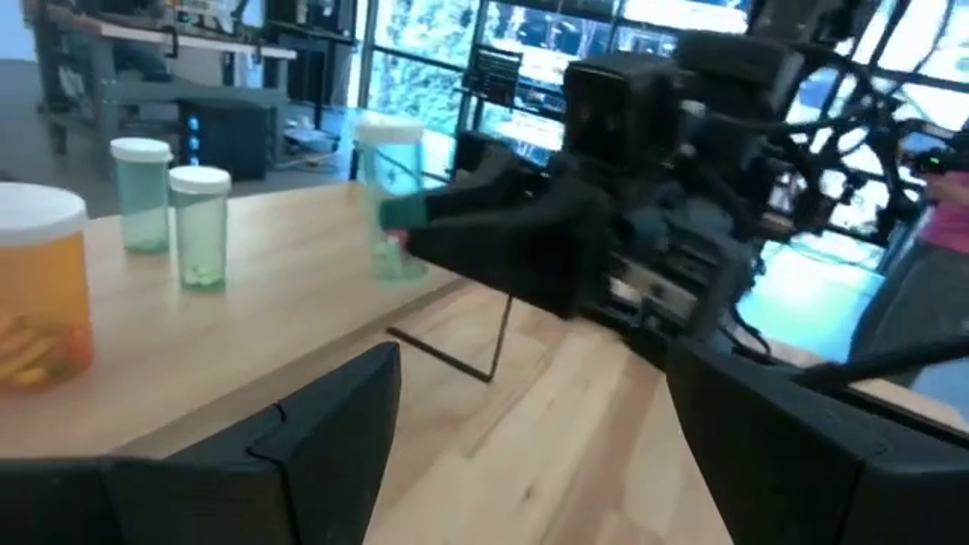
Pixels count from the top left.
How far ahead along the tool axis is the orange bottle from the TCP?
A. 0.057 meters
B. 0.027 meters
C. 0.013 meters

A

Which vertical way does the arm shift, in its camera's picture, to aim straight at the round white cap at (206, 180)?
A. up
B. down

A

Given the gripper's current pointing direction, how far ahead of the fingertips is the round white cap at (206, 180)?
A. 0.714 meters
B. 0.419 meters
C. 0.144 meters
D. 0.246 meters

C

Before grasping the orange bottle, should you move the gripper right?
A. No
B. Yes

A

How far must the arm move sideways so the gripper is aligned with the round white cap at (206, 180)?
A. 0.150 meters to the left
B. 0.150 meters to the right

A

